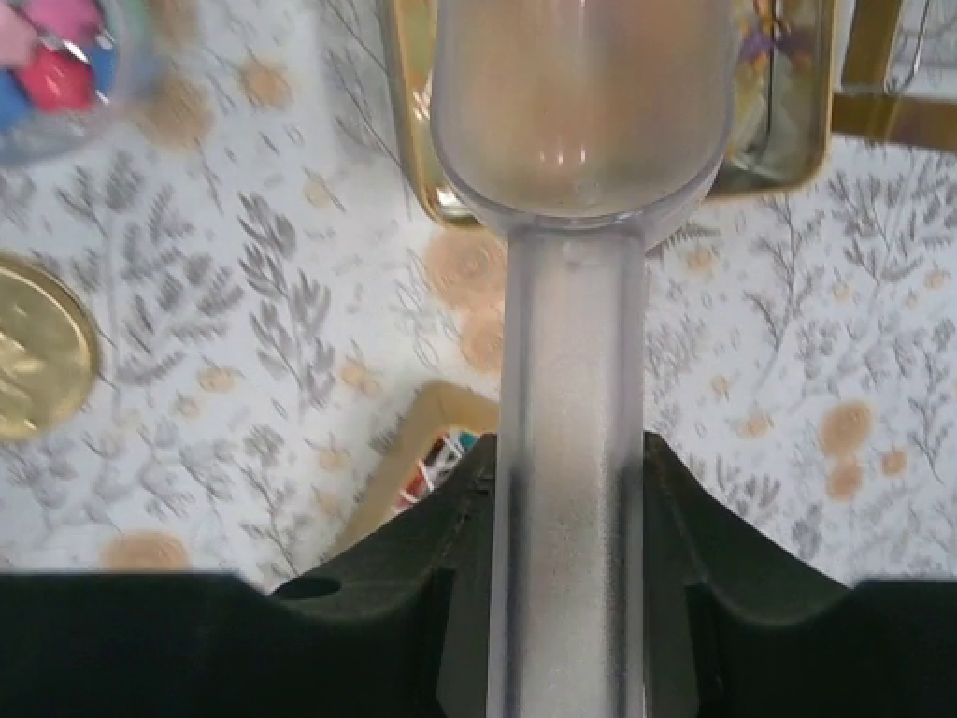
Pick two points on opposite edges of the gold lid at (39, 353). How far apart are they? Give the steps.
Actual size ≈ 7.1 cm
Edges: (39, 270), (39, 432)
Size in the image = 432 - 270 = 162 px
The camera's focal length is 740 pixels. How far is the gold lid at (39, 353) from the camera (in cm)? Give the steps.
Depth = focal length · actual size / size in the image = 740 · 7.1 / 162 = 32.4 cm
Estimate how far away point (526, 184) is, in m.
0.120
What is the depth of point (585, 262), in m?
0.120
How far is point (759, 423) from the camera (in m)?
0.445
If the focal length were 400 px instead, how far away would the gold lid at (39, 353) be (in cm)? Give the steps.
Depth = focal length · actual size / size in the image = 400 · 7.1 / 162 = 17.5 cm
